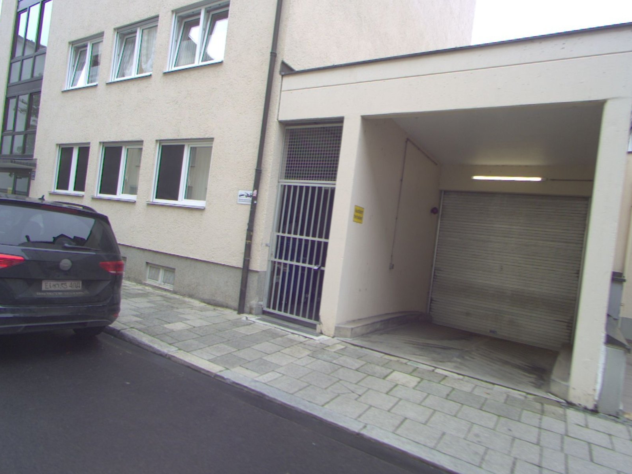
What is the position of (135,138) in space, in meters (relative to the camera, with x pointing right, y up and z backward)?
(-4.11, 2.15, -9.07)

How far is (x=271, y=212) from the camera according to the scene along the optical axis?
22.5 ft

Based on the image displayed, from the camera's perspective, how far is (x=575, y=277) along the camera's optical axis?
8167mm

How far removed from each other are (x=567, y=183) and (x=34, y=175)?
46.0ft

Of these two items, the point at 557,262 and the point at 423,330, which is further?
the point at 557,262

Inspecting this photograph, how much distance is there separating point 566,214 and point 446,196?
8.68 ft

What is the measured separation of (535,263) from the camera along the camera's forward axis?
8.58 meters

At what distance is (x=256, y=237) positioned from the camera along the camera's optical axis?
6.87 meters

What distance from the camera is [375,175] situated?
257 inches

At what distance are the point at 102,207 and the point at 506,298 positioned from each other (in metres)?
9.82

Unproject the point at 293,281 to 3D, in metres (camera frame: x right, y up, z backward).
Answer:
(-0.46, -0.88, -8.03)

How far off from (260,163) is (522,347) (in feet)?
19.7

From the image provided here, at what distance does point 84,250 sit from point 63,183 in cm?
808

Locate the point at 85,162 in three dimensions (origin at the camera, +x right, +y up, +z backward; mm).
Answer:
(-6029, 1862, -10462)

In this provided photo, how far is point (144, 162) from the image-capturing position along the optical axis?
8797mm

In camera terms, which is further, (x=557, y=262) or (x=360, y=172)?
(x=557, y=262)

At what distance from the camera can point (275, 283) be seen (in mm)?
6887

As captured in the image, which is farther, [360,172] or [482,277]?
[482,277]

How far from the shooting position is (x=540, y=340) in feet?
27.6

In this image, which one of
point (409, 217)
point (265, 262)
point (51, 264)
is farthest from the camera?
point (409, 217)

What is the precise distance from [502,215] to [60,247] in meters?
8.60

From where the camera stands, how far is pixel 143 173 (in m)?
8.79

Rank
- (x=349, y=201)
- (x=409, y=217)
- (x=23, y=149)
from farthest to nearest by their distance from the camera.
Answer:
(x=23, y=149), (x=409, y=217), (x=349, y=201)
